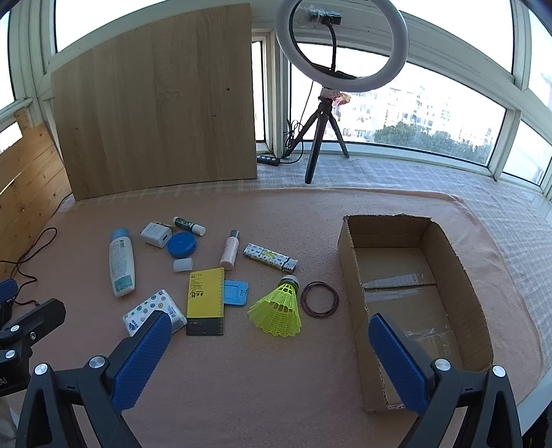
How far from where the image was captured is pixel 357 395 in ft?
0.65

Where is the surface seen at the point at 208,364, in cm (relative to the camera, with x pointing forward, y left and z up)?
(23.1, 7.9, -16.3)

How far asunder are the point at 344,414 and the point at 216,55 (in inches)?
24.17

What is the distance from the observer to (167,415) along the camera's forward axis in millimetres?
176

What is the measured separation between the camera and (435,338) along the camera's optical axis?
234 millimetres

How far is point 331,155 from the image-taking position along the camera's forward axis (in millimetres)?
623

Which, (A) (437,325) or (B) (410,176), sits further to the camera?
(B) (410,176)

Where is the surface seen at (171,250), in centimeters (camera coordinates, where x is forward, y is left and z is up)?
(35.0, 16.8, -4.0)

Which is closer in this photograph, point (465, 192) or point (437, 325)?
point (437, 325)

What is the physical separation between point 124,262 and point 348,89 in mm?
513

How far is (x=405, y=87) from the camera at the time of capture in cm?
52.6

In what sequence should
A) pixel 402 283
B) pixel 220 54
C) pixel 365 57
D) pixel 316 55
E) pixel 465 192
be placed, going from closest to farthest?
pixel 402 283, pixel 220 54, pixel 316 55, pixel 365 57, pixel 465 192

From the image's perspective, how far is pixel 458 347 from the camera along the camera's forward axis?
0.22 m

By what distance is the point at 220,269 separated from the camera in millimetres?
324

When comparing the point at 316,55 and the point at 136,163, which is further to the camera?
the point at 136,163

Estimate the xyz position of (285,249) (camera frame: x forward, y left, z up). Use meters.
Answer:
(0.366, -0.016, -0.040)

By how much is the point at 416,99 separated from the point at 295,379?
76.4cm

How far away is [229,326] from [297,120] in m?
0.48

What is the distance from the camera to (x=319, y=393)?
8.10 inches

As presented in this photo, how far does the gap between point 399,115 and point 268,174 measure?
0.45 meters

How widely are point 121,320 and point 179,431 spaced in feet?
0.59

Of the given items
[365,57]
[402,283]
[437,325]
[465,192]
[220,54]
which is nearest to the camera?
[437,325]

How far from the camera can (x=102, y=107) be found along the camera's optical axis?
0.39 meters
